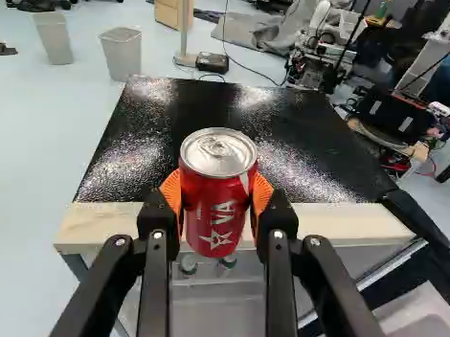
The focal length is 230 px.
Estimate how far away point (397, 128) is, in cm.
119.8
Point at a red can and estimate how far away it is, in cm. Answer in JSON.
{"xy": [217, 163], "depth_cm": 17.1}
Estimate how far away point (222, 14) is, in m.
4.302
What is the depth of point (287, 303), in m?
0.092
